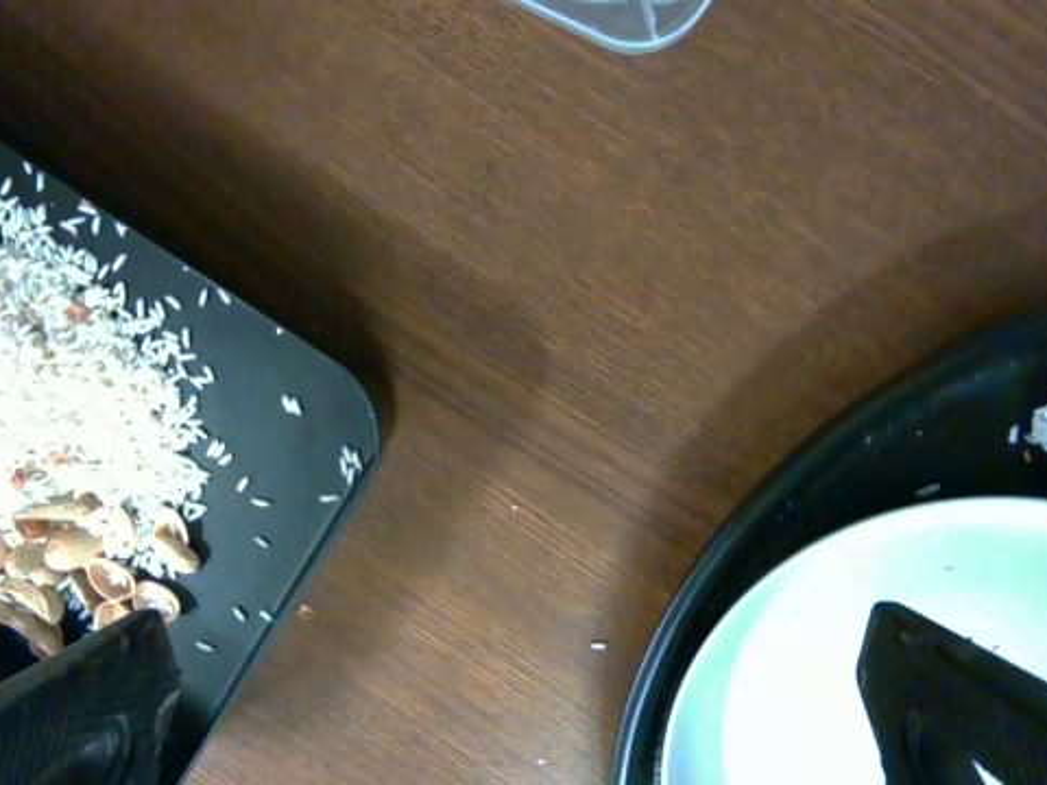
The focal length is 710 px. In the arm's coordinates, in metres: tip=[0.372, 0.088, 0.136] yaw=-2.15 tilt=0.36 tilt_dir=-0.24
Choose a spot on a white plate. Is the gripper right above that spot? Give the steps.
White plate: pixel (1041, 576)
Spot straight below the gripper: (573, 445)
Gap right in the picture: about 0.145 m
Gap up in the picture: about -0.035 m
Picture right, in the arm's axes = (cos(yaw), sin(yaw)) = (cos(-2.15), sin(-2.15)) = (-0.547, -0.837)
Picture up, in the arm's axes = (-sin(yaw), cos(yaw)) = (0.837, -0.547)
Move = gap right * picture right + gap up * picture up = 0.145 * (-0.547, -0.837) + (-0.035) * (0.837, -0.547) = (-0.109, -0.102) m
New position = tip + move = (0.372, 0.088) + (-0.109, -0.102) = (0.263, -0.014) m
Length of the move = sqrt((-0.109)^2 + (-0.102)^2) = 0.149 m
Lined up (within 0.02 m)? 0.149 >= 0.02, so no
